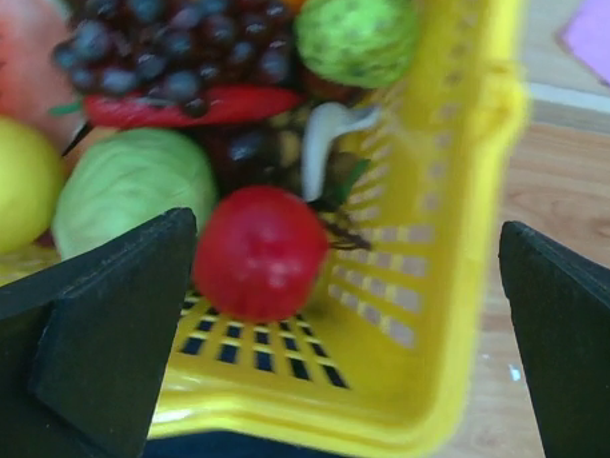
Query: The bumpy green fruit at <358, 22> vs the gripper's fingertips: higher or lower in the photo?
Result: The bumpy green fruit at <358, 22> is higher in the photo.
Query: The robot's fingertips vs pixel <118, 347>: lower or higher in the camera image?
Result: The robot's fingertips are higher in the camera image.
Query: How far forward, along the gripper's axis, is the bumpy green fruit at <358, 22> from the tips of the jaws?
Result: To be level with the bumpy green fruit at <358, 22>, the gripper must still advance 18.1 centimeters.
